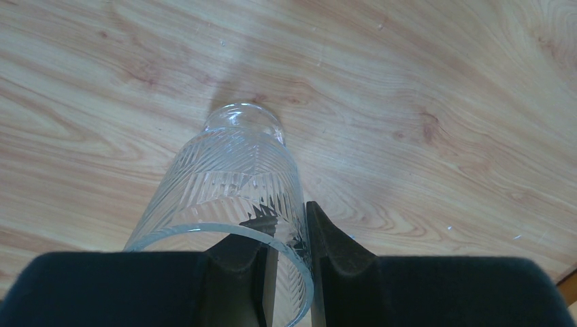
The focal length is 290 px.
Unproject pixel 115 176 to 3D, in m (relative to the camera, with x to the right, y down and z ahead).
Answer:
(-0.126, 0.007, 0.206)

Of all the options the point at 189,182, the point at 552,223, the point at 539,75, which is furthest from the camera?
the point at 552,223

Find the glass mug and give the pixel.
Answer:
[234,171]

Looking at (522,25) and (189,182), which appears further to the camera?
(522,25)

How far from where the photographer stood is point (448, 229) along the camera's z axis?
0.242m

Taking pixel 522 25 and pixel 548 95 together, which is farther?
pixel 548 95

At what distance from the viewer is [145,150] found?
19.7 centimetres

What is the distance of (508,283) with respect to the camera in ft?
0.103

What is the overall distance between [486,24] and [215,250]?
18.6cm

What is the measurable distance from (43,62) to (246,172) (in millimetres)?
153

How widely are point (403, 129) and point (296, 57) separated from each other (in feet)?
0.279

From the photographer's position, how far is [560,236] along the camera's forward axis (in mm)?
250

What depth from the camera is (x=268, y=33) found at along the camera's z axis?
6.40 inches

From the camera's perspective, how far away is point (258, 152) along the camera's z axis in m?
0.124

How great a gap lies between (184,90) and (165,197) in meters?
0.100

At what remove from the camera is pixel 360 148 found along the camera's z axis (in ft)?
0.659

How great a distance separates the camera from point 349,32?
16.4cm

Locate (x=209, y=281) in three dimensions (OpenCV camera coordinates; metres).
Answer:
(-0.011, 0.015, 0.038)
